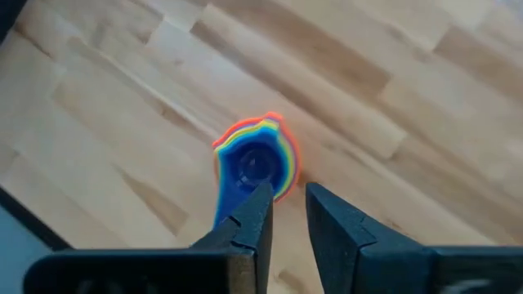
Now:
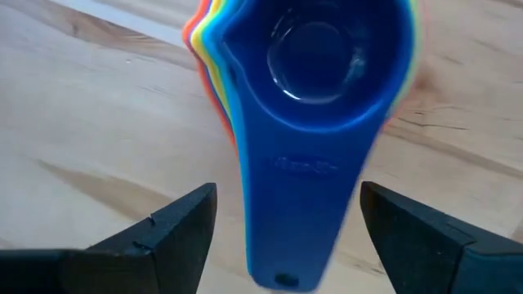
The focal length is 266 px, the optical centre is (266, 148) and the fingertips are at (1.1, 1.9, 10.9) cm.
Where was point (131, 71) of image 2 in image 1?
[181, 139]
